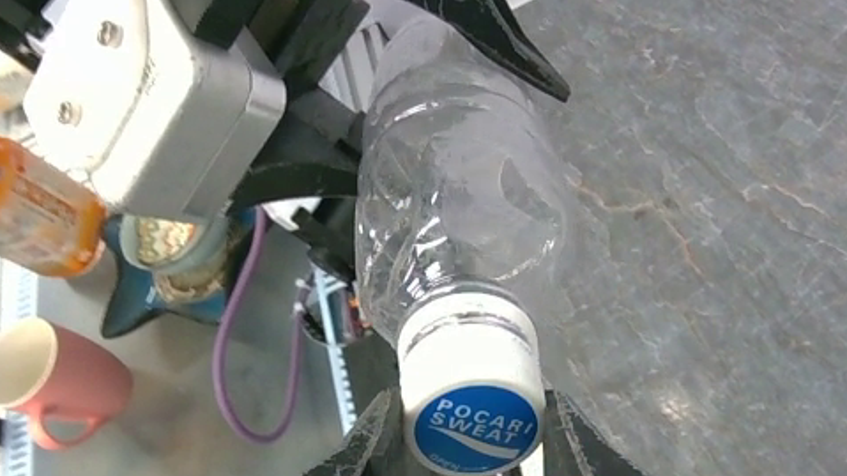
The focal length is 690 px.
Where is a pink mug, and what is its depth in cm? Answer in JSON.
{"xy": [43, 370], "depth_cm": 62.2}
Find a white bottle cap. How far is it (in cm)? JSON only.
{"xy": [473, 388], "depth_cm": 12.9}
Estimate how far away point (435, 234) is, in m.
0.165
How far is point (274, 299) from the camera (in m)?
0.669
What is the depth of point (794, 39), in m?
0.592
